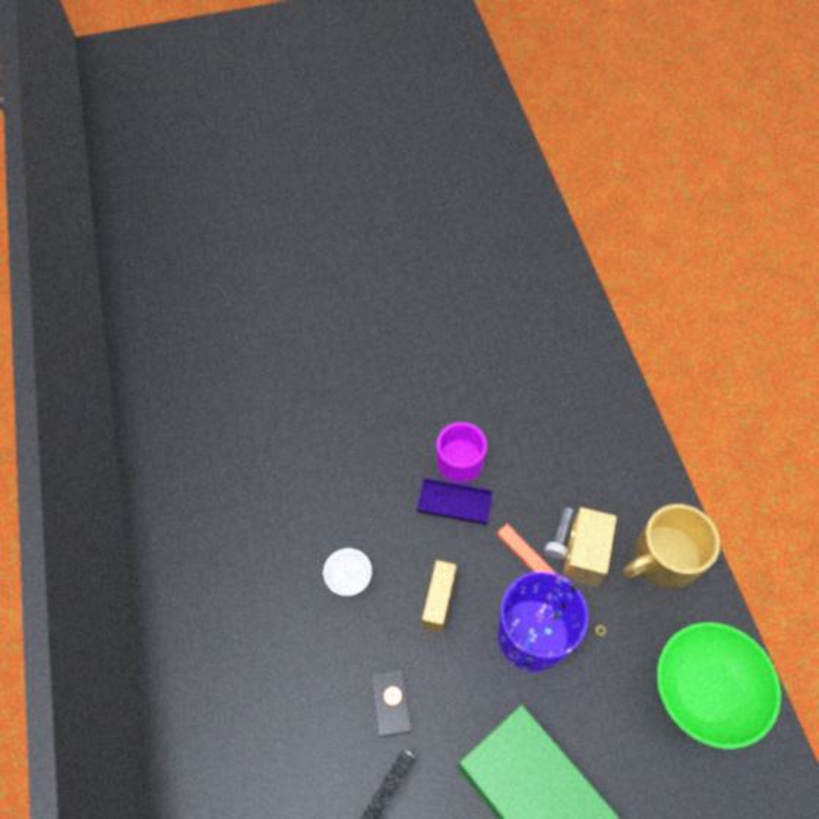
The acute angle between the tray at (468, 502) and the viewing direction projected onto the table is 78°.
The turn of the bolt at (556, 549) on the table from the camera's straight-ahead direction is 22°.
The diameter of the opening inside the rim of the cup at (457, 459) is 51 mm.
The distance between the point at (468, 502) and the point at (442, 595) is 133 mm.
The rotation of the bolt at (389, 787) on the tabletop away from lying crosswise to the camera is 56°.
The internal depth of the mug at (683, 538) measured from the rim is 57 mm.
